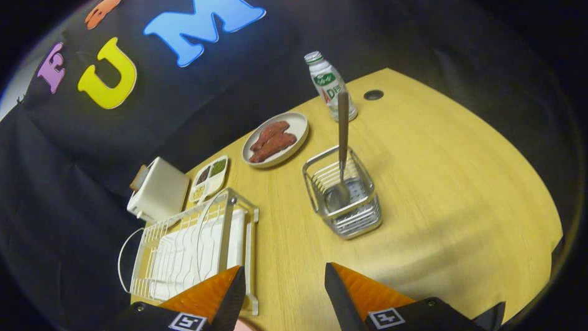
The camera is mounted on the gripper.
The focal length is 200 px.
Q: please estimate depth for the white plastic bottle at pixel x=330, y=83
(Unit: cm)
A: 39.1 cm
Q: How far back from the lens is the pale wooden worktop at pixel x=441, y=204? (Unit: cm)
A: 23.1 cm
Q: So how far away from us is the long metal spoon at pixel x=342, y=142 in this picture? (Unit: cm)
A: 26.6 cm
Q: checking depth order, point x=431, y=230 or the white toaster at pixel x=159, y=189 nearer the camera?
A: Point x=431, y=230
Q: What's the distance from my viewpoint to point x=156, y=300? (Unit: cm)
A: 32.7 cm
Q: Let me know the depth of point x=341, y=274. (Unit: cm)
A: 11.3 cm
